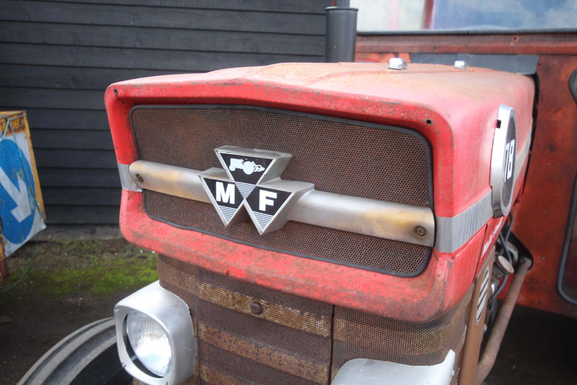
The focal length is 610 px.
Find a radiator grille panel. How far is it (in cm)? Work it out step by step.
Location: (309, 163)
Endpoints: (136, 138), (427, 205)
Span in the image = √((427 - 136)² + (205 - 138)²) = 299 px
Actual span ≈ 45.3 cm
Depth = focal length × actual span / span in the image = 610 × 45.3 / 299 = 92.4 cm
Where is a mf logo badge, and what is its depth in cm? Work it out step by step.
Location: (252, 187)
Endpoints: (201, 172), (292, 202)
Span in the image = √((292 - 201)² + (202 - 172)²) = 96 px
Actual span ≈ 14.6 cm
Depth = focal length × actual span / span in the image = 610 × 14.6 / 96 = 92.8 cm
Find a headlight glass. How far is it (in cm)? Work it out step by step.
Location: (149, 343)
Endpoints: (132, 311), (166, 374)
Span in the image = √((166 - 132)² + (374 - 311)²) = 72 px
Actual span ≈ 13.2 cm
Depth = focal length × actual span / span in the image = 610 × 13.2 / 72 = 111.8 cm
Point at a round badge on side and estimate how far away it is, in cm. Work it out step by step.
Location: (503, 161)
Endpoints: (499, 216), (506, 106)
Span in the image = √((506 - 499)² + (216 - 106)²) = 110 px
Actual span ≈ 17.4 cm
Depth = focal length × actual span / span in the image = 610 × 17.4 / 110 = 96.5 cm
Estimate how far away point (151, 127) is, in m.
1.080
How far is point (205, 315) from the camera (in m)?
1.128
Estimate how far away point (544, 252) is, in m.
1.683
